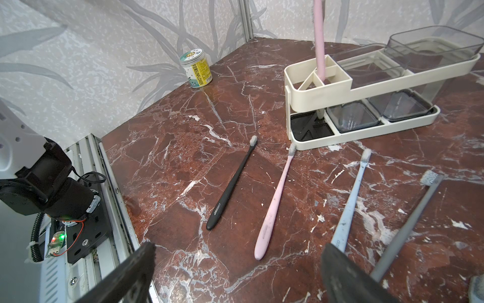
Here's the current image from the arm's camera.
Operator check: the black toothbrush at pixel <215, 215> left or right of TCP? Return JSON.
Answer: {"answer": "left"}
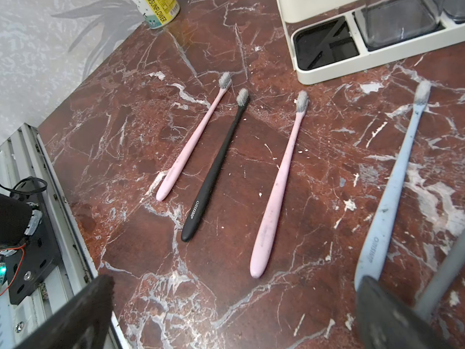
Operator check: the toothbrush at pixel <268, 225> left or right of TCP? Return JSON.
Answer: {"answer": "right"}
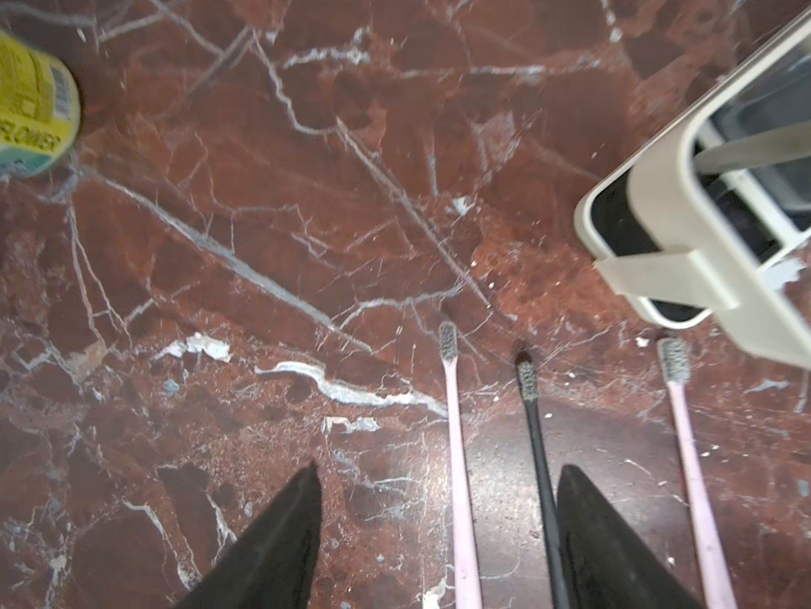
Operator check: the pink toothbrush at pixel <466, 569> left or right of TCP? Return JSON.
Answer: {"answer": "right"}
